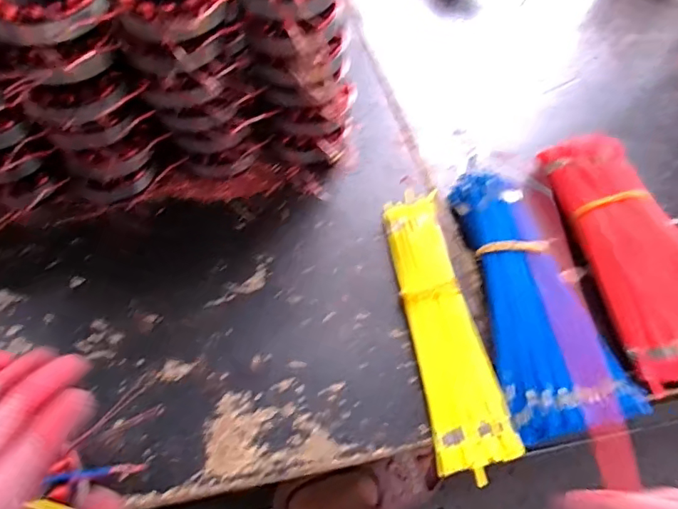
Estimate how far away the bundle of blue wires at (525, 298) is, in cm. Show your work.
Opposite edges: (473, 170), (625, 418)
Physical size: about 25.1 cm
Apparent size = sqrt((625 - 473)^2 + (418 - 170)^2) = 291 px
Focal length: about 510 px
Distance = focal length * physical size / apparent size = 510 * 25.1 / 291 = 44.0 cm
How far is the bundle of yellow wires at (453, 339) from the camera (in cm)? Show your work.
Opposite edges: (390, 203), (487, 481)
Physical size: about 25.1 cm
Apparent size = sqrt((487 - 390)^2 + (481 - 203)^2) = 294 px
Distance = focal length * physical size / apparent size = 510 * 25.1 / 294 = 43.5 cm
